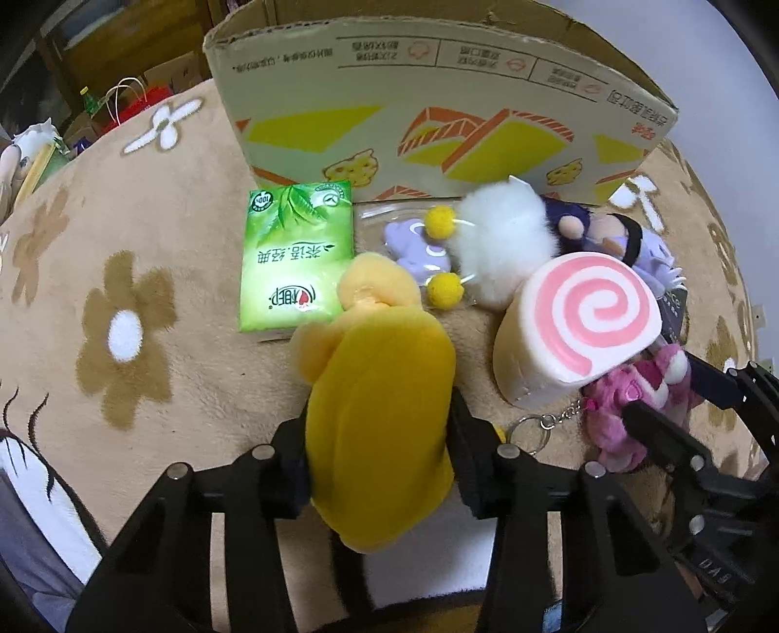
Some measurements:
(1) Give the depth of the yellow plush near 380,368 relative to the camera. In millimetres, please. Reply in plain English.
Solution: The z-distance from the camera to the yellow plush near 380,368 is 82 mm.
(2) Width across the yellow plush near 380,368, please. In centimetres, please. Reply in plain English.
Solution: The span of the yellow plush near 380,368 from edge to edge is 4.5 cm.
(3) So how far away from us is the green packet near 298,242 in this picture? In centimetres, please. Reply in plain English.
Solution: The green packet near 298,242 has a depth from the camera of 12.3 cm.
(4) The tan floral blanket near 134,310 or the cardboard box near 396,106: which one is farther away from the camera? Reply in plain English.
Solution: As for the tan floral blanket near 134,310 and the cardboard box near 396,106, the farther away is the tan floral blanket.
